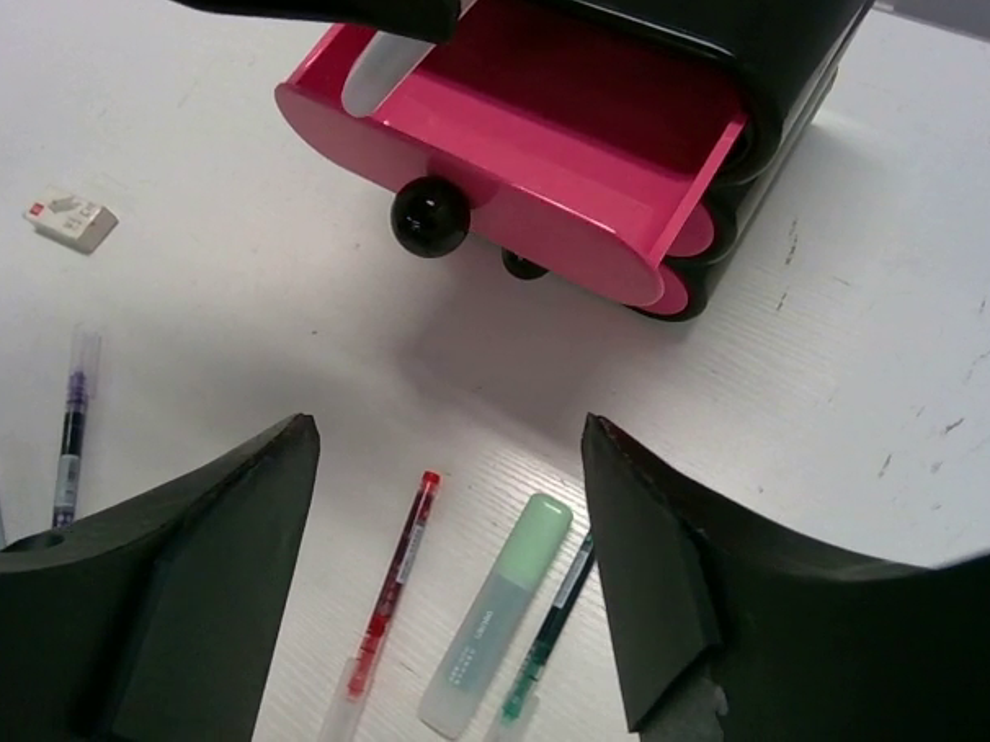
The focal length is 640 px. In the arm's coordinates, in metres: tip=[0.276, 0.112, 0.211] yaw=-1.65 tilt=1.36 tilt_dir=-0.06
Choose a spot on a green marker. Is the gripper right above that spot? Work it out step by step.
Green marker: at (477, 651)
Going straight down, the gripper lands at: (501, 568)
Offset right in the image: about -0.012 m
Offset up in the image: about -0.039 m
Image right, in the arm's axes = (cos(yaw), sin(yaw)) = (cos(-1.65), sin(-1.65)) = (-0.079, -0.997)
Image up, in the arm's axes = (-sin(yaw), cos(yaw)) = (0.997, -0.079)
Move = offset right * image right + offset up * image up = -0.012 * (-0.079, -0.997) + (-0.039) * (0.997, -0.079) = (-0.038, 0.015) m
Goal = tip + move = (0.276, 0.112) + (-0.038, 0.015) = (0.238, 0.127) m
Distance to move = sqrt((-0.038)^2 + 0.015^2) = 0.041 m
Lined up (within 0.02 m)? 0.041 >= 0.02, so no
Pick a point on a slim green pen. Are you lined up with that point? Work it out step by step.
Slim green pen: at (520, 705)
Going straight down, the gripper lands at: (501, 568)
Offset right in the image: about 0.008 m
Offset up in the image: about -0.062 m
Image right, in the arm's axes = (cos(yaw), sin(yaw)) = (cos(-1.65), sin(-1.65)) = (-0.079, -0.997)
Image up, in the arm's axes = (-sin(yaw), cos(yaw)) = (0.997, -0.079)
Move = offset right * image right + offset up * image up = 0.008 * (-0.079, -0.997) + (-0.062) * (0.997, -0.079) = (-0.062, -0.003) m
Goal = tip + move = (0.276, 0.112) + (-0.062, -0.003) = (0.214, 0.109) m
Distance to move = sqrt((-0.062)^2 + (-0.003)^2) = 0.062 m
Lined up (within 0.02 m)? 0.062 >= 0.02, so no
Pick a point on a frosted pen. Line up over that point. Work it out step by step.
Frosted pen: at (389, 56)
Going straight down, the gripper lands at: (501, 568)
Offset right in the image: about -0.022 m
Offset up in the image: about 0.129 m
Image right, in the arm's axes = (cos(yaw), sin(yaw)) = (cos(-1.65), sin(-1.65)) = (-0.079, -0.997)
Image up, in the arm's axes = (-sin(yaw), cos(yaw)) = (0.997, -0.079)
Move = offset right * image right + offset up * image up = -0.022 * (-0.079, -0.997) + 0.129 * (0.997, -0.079) = (0.130, 0.012) m
Goal = tip + move = (0.276, 0.112) + (0.130, 0.012) = (0.406, 0.124) m
Distance to move = sqrt(0.130^2 + 0.012^2) = 0.131 m
Lined up to begin with (within 0.02 m)? 0.131 >= 0.02, so no
